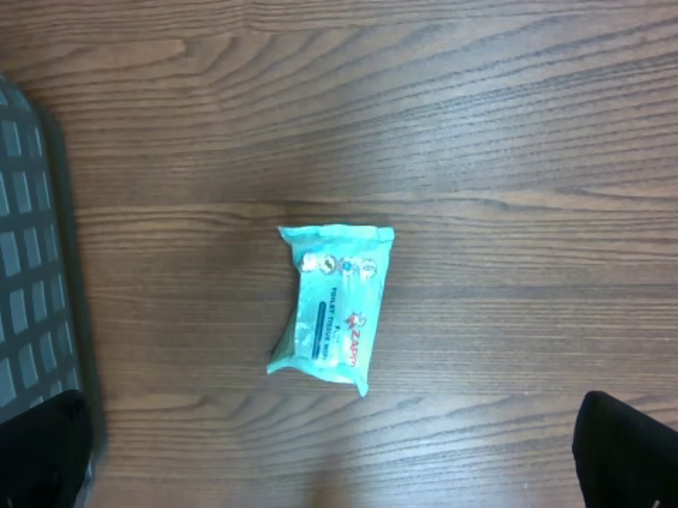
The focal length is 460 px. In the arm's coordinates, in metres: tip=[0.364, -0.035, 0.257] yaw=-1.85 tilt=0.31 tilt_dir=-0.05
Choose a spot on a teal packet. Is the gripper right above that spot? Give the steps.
Teal packet: at (341, 253)
Spot straight below the gripper: (349, 247)
Offset right in the image ≈ -0.006 m
Offset up in the image ≈ -0.004 m
Image right, in the arm's axes = (cos(yaw), sin(yaw)) = (cos(-1.85), sin(-1.85)) = (-0.276, -0.961)
Image up, in the arm's axes = (-sin(yaw), cos(yaw)) = (0.961, -0.276)
Move = offset right * image right + offset up * image up = -0.006 * (-0.276, -0.961) + (-0.004) * (0.961, -0.276) = (-0.002, 0.007) m
Target = tip + move = (0.364, -0.035) + (-0.002, 0.007) = (0.362, -0.028) m
Length of the move = sqrt((-0.002)^2 + 0.007^2) = 0.007 m
Lined up (within 0.02 m)? 0.007 < 0.02, so yes
